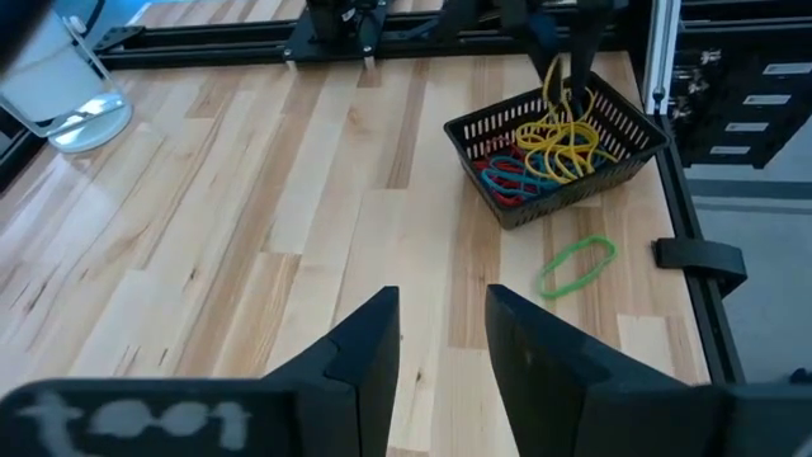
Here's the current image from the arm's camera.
I'm trying to aim at the black gridded bin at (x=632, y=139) — tell me the sideways and up/down shift. Tell me briefly.
185 mm to the right and 11 mm up.
How far to go forward till I'm level with the black gridded bin? Tell me briefly.
Close to 268 mm.
